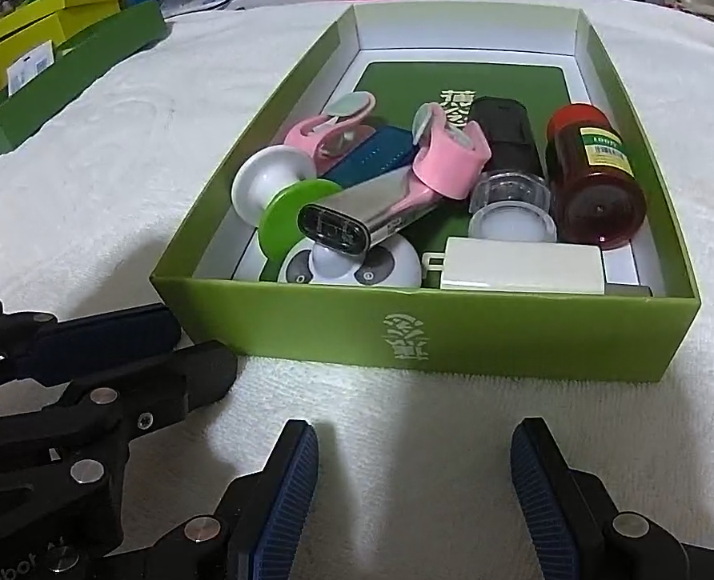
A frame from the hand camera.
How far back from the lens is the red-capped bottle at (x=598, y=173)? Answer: 13 centimeters.
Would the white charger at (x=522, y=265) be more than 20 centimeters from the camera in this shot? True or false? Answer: False.
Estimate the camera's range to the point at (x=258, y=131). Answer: 19 centimeters.
